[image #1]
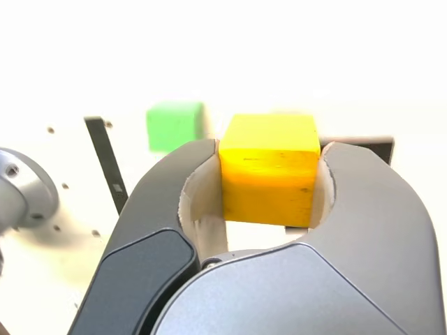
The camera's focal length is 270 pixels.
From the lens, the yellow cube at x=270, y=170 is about 10 cm away.
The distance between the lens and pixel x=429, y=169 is 24 cm.
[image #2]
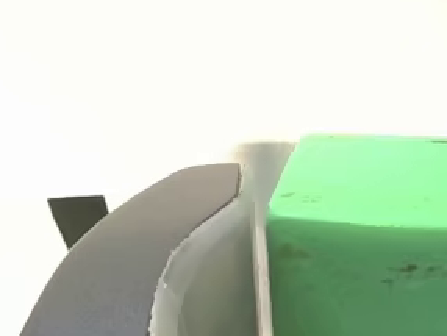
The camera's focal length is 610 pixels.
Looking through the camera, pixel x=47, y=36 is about 15 cm away.
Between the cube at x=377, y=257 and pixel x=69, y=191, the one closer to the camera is the cube at x=377, y=257.
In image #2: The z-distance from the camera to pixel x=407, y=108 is 13 cm.
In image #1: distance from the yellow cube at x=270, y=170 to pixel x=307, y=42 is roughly 14 cm
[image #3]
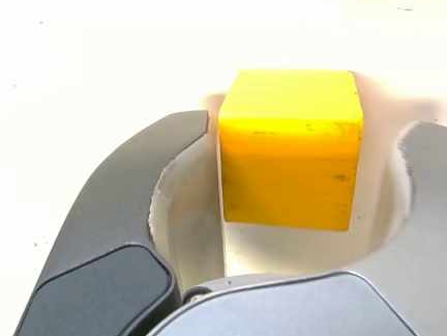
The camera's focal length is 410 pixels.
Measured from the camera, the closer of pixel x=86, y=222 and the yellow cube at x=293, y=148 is pixel x=86, y=222.
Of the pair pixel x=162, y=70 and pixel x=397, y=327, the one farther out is pixel x=162, y=70.
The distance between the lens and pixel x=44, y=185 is 19 cm.
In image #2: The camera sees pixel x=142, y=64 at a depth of 14 cm.
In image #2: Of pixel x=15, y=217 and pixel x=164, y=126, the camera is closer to pixel x=164, y=126.
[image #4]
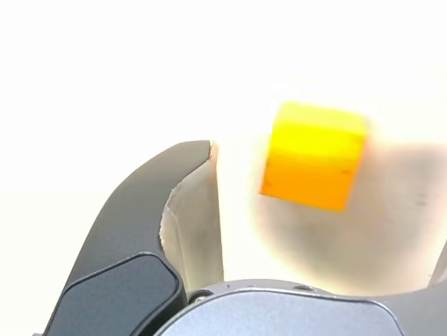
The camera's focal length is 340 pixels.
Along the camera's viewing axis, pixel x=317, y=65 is 17 cm out.
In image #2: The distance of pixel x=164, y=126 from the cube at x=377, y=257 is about 7 cm.
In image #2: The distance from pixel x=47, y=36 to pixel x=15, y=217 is 6 cm.
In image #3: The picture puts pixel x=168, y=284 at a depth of 7 cm.
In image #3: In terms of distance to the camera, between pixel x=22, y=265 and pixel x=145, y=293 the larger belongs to pixel x=22, y=265.
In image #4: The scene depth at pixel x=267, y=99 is 18 cm.
